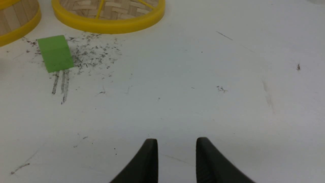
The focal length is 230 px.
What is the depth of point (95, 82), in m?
0.272
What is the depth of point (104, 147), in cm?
21.5
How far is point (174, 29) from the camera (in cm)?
36.6
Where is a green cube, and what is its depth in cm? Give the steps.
Location: (55, 53)
Opposite edges: (51, 36), (61, 70)
Size in pixels = √((61 − 51)² + (70 − 36)²) = 35 px
True size ≈ 4.0 cm
Depth = focal length × true size ÷ size in pixels = 230 × 4.0 ÷ 35 = 26.3 cm
